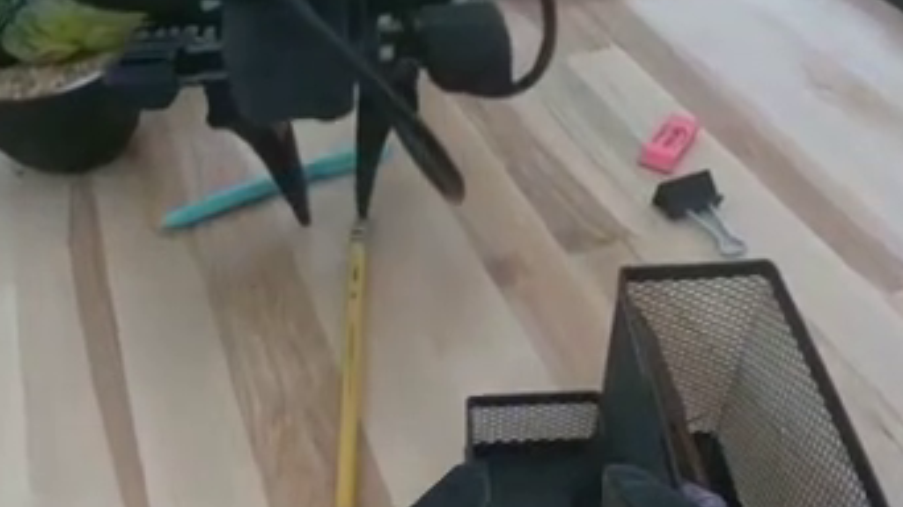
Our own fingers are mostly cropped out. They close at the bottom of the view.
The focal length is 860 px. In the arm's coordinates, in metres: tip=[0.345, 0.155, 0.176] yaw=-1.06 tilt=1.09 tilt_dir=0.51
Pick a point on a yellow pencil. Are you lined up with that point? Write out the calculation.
Yellow pencil: pixel (349, 384)
Going straight down, the gripper lands: below the image
Offset right in the image ≈ -0.059 m
Offset up in the image ≈ 0.182 m
Image right, in the arm's axes = (cos(yaw), sin(yaw)) = (cos(-1.06), sin(-1.06)) = (0.489, -0.872)
Image up, in the arm's axes = (-sin(yaw), cos(yaw)) = (0.872, 0.489)
Move = offset right × image right + offset up × image up = -0.059 × (0.489, -0.872) + 0.182 × (0.872, 0.489) = (0.130, 0.140) m
Goal = tip + move = (0.345, 0.155) + (0.130, 0.140) = (0.475, 0.295) m
Length of the move = √(0.130² + 0.140²) = 0.191 m
Lined up (within 0.02 m)? 0.191 ≥ 0.02, so no
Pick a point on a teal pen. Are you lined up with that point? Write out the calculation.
Teal pen: pixel (225, 202)
Going straight down, the gripper lands: below the image
Offset right in the image ≈ -0.139 m
Offset up in the image ≈ 0.306 m
Image right, in the arm's axes = (cos(yaw), sin(yaw)) = (cos(-1.06), sin(-1.06)) = (0.489, -0.872)
Image up, in the arm's axes = (-sin(yaw), cos(yaw)) = (0.872, 0.489)
Move = offset right × image right + offset up × image up = -0.139 × (0.489, -0.872) + 0.306 × (0.872, 0.489) = (0.199, 0.271) m
Goal = tip + move = (0.345, 0.155) + (0.199, 0.271) = (0.544, 0.426) m
Length of the move = √(0.199² + 0.271²) = 0.336 m
Lined up (within 0.02 m)? 0.336 ≥ 0.02, so no
